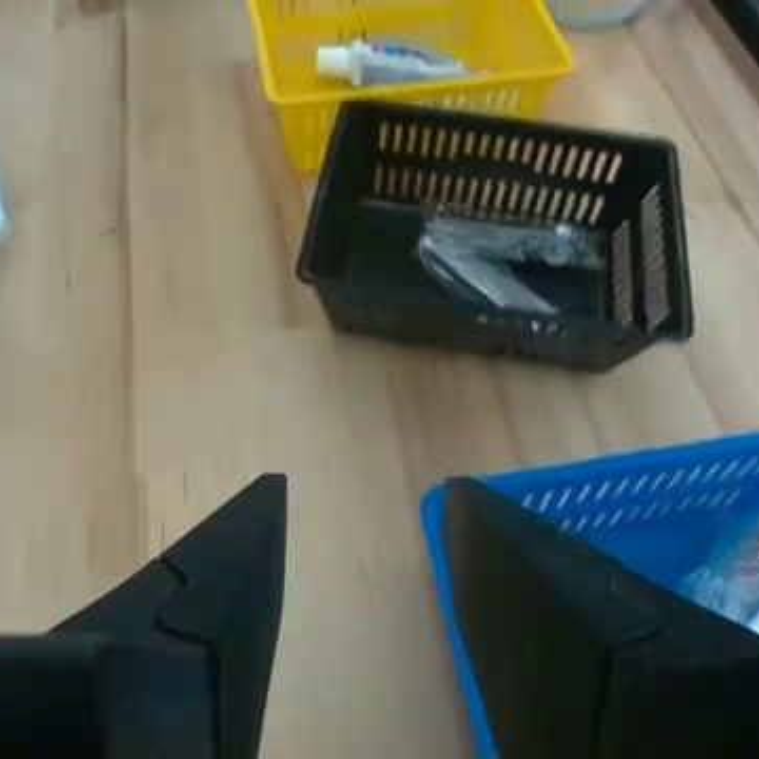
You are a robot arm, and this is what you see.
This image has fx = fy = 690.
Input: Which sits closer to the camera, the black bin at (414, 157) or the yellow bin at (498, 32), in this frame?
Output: The black bin.
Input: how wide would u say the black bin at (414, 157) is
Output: Roughly 15.3 cm.
